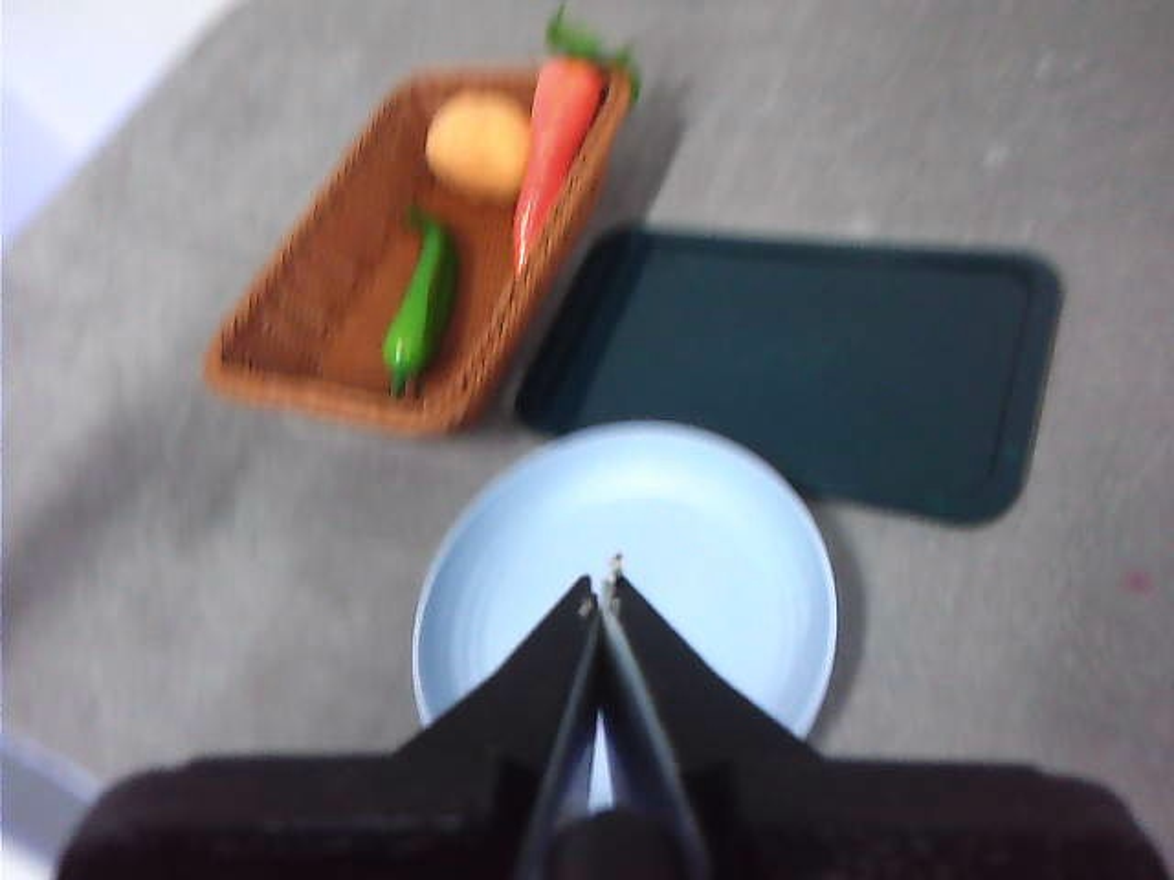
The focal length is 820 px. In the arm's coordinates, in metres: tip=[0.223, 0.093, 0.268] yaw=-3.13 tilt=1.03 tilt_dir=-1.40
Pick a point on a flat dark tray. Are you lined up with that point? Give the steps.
Flat dark tray: at (809, 367)
Spot straight below the gripper: below the picture
Offset right in the picture ≈ 0.052 m
Offset up in the picture ≈ 0.243 m
Picture right, in the arm's axes = (cos(yaw), sin(yaw)) = (cos(-3.13), sin(-3.13)) = (-1.000, -0.012)
Picture up, in the arm's axes = (-sin(yaw), cos(yaw)) = (0.012, -1.000)
Move = offset right * picture right + offset up * picture up = 0.052 * (-1.000, -0.012) + 0.243 * (0.012, -1.000) = (-0.049, -0.244) m
Goal = tip + move = (0.223, 0.093) + (-0.049, -0.244) = (0.174, -0.151) m
Length of the move = sqrt((-0.049)^2 + (-0.244)^2) = 0.249 m
Lined up (within 0.02 m)? 0.249 >= 0.02, so no
